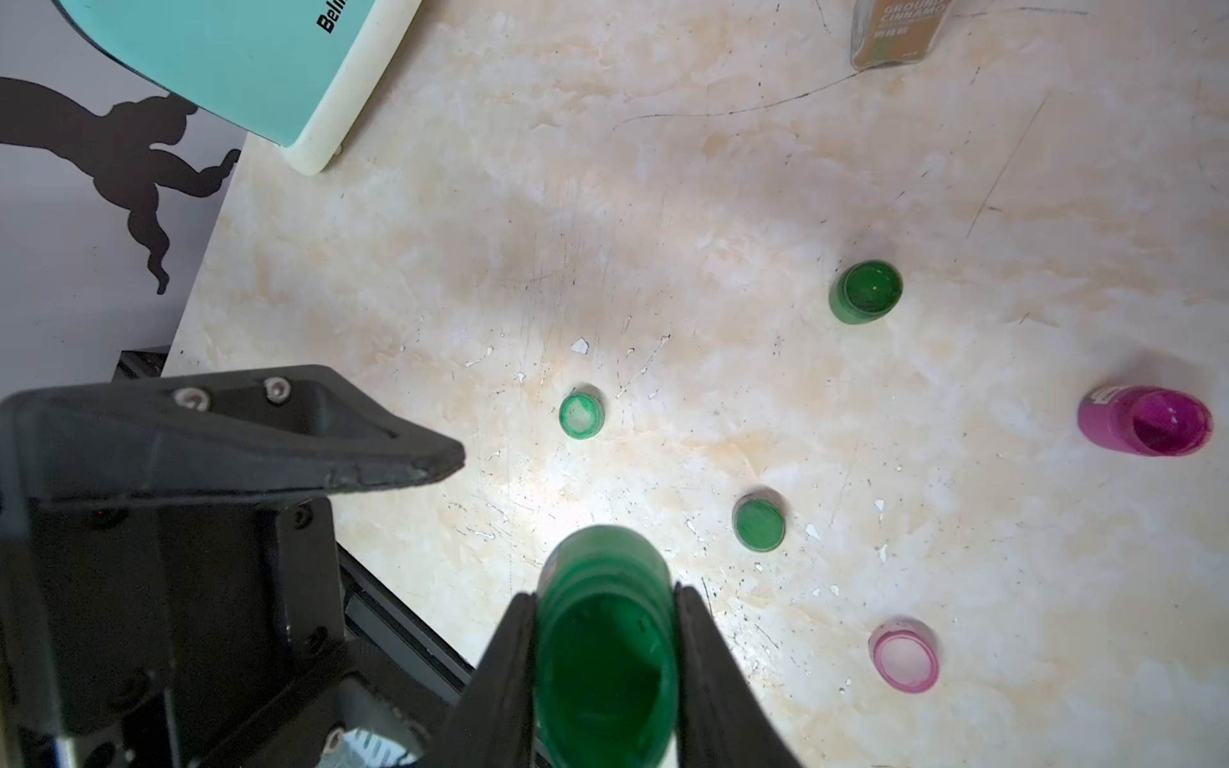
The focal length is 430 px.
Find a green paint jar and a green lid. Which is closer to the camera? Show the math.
Green paint jar: pixel (603, 654), depth ≈ 7.5 cm
Green lid: pixel (757, 518), depth ≈ 28.1 cm
Comparison: 7.5 < 28.1
Answer: green paint jar
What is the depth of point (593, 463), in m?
0.33
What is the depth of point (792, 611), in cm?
28.3
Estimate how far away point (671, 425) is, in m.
0.31
